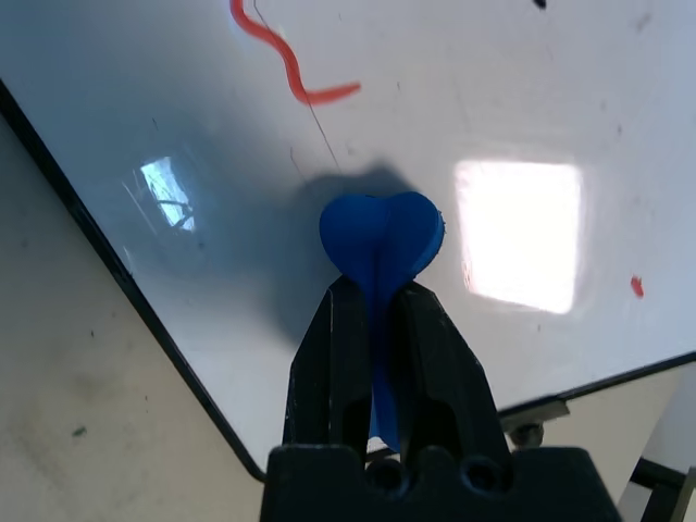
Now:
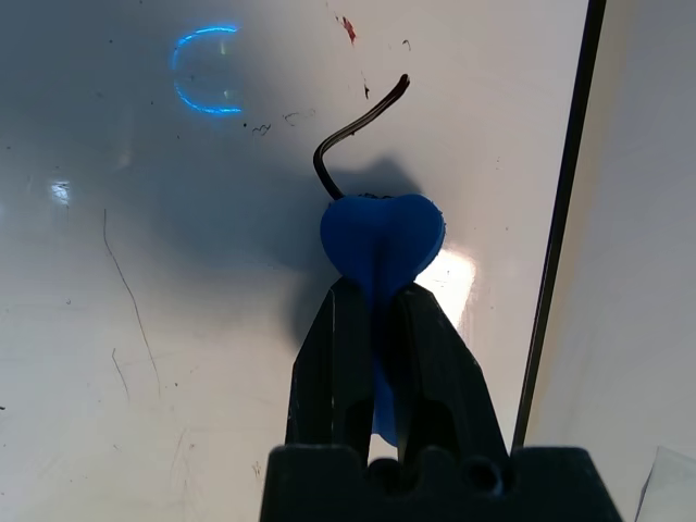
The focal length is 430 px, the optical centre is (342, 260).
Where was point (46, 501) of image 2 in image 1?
[254, 357]
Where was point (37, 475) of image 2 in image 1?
[238, 326]
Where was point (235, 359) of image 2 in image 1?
[427, 118]
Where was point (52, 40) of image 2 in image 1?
out of view
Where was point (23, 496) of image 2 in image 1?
[231, 353]
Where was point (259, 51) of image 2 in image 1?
out of view
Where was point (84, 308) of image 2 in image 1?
[238, 87]
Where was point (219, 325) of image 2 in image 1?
[398, 71]
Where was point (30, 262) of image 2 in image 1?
[168, 38]
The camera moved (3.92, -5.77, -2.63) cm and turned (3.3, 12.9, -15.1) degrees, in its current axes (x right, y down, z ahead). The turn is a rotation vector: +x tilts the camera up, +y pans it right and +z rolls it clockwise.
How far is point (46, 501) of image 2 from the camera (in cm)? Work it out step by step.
Same point in image 1: (254, 357)
Lens distortion: small
With the camera's turn undone = (254, 357) rotated by (-3.3, -12.9, 15.1) degrees = (117, 350)
Parallax in y = 350 - 501 = -151 px
Pixels from centre = 350 - 260 = 90 px
Depth = (focal length * move down - pixels from centre * move ahead) / parallax = (430 * (-5.77) - 90 * (-2.63)) / (-151) = (-2481.1 - (-236.7)) / (-151) = -2244.4 / (-151) = 14.9 cm
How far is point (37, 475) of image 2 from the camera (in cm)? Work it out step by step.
Same point in image 1: (238, 326)
Lens distortion: small
With the camera's turn undone = (238, 326) rotated by (-3.3, -12.9, 15.1) degrees = (108, 313)
Parallax in y = 313 - 475 = -162 px
Pixels from centre = 313 - 260 = 53 px
Depth = (focal length * move down - pixels from centre * move ahead) / parallax = (430 * (-5.77) - 53 * (-2.63)) / (-162) = (-2481.1 - (-139.39)) / (-162) = -2341.71 / (-162) = 14.5 cm
